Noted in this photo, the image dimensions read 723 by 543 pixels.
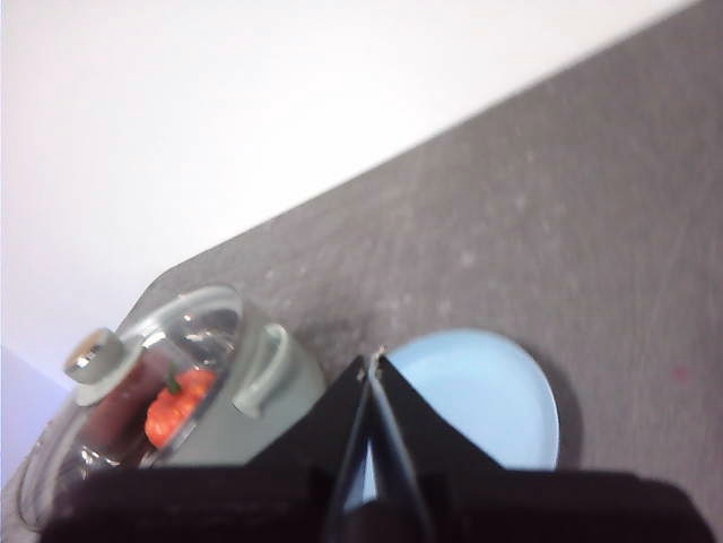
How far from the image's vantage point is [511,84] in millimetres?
740

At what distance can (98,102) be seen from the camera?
0.864 metres

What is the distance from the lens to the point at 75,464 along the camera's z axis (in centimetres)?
45.5

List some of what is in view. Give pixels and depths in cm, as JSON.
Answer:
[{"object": "plate", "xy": [487, 397], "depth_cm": 39.3}]

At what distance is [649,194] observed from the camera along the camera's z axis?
1.479 feet

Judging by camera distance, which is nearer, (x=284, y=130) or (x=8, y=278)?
(x=284, y=130)

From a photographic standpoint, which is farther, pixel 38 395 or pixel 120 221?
pixel 38 395

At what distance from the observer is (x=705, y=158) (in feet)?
1.446

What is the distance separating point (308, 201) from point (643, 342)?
0.658m

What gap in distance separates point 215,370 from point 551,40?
1.979 ft

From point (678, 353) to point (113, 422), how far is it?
48.4 cm

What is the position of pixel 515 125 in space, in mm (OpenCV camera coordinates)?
(192, -192, 676)

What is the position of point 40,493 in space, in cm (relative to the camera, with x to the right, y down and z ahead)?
(-26.7, 18.0, 41.0)

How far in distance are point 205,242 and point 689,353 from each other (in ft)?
2.962

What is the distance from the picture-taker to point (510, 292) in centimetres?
46.3

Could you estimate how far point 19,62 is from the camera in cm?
84.0

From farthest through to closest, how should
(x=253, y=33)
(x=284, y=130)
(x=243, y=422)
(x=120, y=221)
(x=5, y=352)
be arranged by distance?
(x=5, y=352)
(x=120, y=221)
(x=284, y=130)
(x=253, y=33)
(x=243, y=422)

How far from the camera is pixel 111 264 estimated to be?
3.675ft
